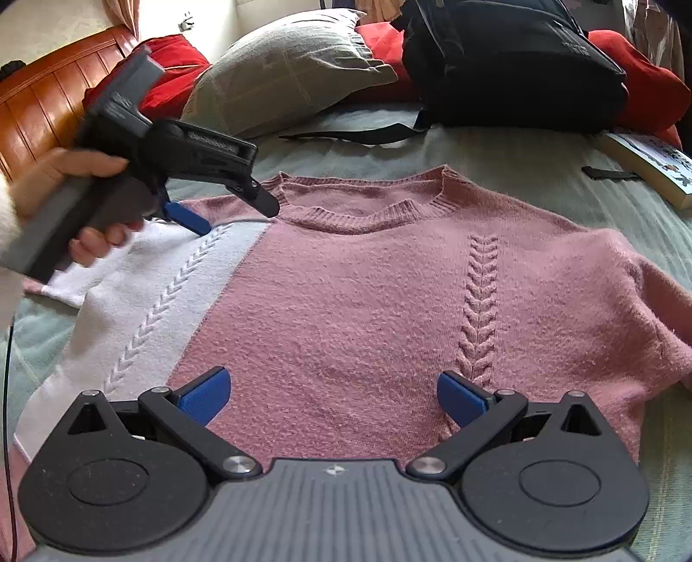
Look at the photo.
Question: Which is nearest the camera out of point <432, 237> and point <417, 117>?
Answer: Point <432, 237>.

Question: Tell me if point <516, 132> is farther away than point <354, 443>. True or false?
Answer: True.

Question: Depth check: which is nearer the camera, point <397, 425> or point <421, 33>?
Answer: Point <397, 425>.

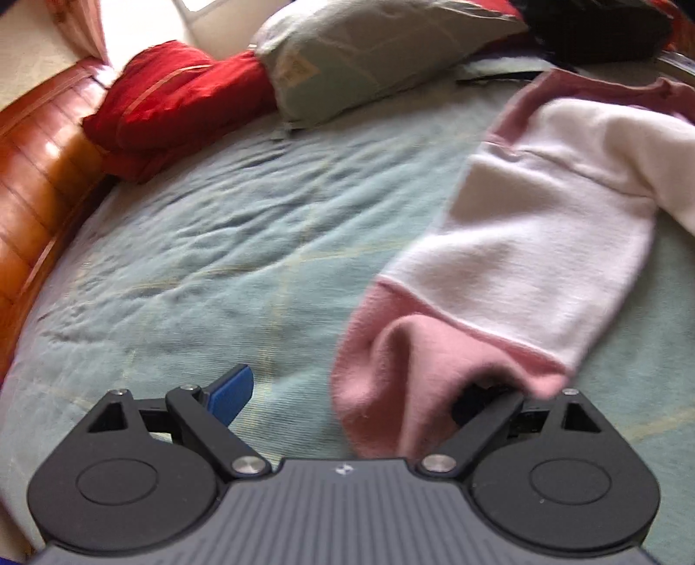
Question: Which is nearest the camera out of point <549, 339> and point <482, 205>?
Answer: Point <549, 339>.

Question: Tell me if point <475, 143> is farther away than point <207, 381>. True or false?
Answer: True.

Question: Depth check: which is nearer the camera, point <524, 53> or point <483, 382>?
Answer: Point <483, 382>.

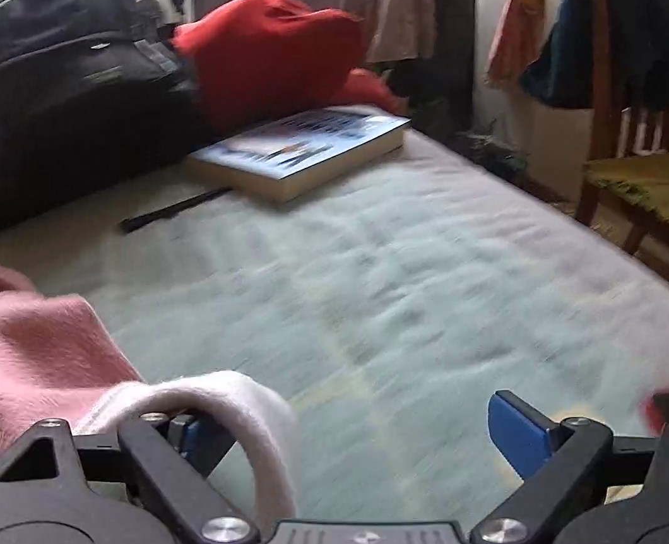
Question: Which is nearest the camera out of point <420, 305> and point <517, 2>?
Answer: Point <420, 305>.

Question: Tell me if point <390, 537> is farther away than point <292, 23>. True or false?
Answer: False.

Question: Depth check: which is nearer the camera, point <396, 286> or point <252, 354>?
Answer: Point <252, 354>.

